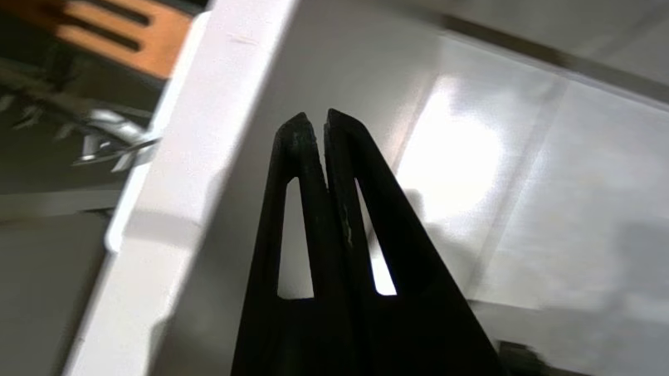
Depth to point x=2, y=330, please. I need it in meters.
0.395 m
Depth to the wooden block at pixel x=120, y=24, please. I need it in meters.
0.354 m
Depth to point x=590, y=263, please. I need it in meters.
0.854 m
